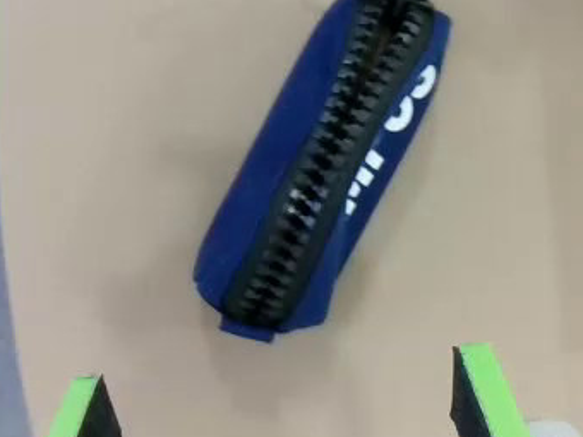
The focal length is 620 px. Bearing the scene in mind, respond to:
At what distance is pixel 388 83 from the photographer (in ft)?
0.960

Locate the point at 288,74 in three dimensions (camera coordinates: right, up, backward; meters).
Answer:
(-0.001, 0.088, -0.374)

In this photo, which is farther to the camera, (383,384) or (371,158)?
(383,384)

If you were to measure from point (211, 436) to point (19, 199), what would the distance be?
20.1cm

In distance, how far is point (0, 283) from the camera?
133.1cm

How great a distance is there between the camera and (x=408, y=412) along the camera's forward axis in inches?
15.47

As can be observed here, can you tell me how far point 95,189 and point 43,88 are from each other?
3.06 inches

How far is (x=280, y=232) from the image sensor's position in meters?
0.293

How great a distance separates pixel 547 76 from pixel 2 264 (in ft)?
4.195

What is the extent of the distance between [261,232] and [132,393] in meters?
0.167

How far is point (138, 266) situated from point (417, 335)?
18.5 cm

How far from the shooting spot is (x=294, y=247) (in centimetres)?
29.3

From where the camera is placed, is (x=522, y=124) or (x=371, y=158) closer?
(x=371, y=158)

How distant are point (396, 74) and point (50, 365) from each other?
28.6 centimetres

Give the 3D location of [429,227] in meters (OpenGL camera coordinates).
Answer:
(0.088, -0.006, -0.392)

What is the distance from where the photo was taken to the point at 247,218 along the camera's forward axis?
1.040 feet

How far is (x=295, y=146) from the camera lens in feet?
1.062

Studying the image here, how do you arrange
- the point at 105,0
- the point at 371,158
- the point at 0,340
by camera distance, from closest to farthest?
the point at 371,158
the point at 105,0
the point at 0,340

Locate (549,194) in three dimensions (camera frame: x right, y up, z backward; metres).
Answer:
(0.174, 0.015, -0.394)

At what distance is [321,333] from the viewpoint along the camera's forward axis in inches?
15.38

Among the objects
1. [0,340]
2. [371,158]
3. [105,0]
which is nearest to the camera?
[371,158]

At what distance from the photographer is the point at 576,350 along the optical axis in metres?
0.396

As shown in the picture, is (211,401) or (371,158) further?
(211,401)
